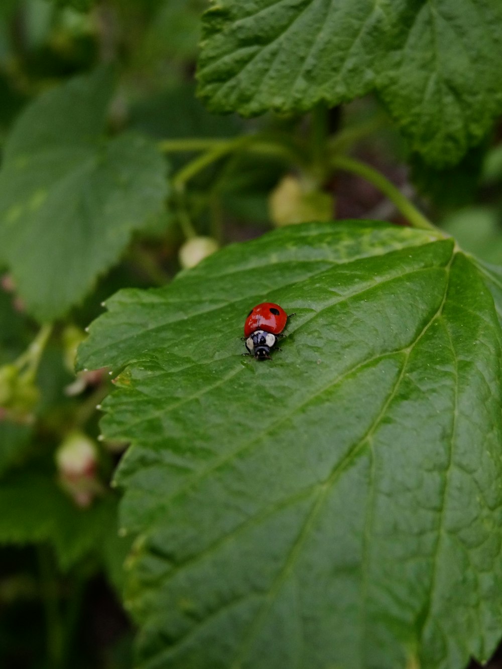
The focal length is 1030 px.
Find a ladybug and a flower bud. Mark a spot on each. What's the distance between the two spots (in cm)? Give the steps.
Ladybug: pixel (264, 329), depth ≈ 11.2 cm
Flower bud: pixel (78, 467), depth ≈ 15.7 cm
Offset across the image ≈ 3.5 cm
Depth offset = 15.7 - 11.2 = 4.5 cm
Distance = √(offset across the image² + depth offset²) = √(3.5² + 4.5²) = 5.7 cm
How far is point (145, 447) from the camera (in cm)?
10.6
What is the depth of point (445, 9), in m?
0.12
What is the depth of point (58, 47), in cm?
22.6
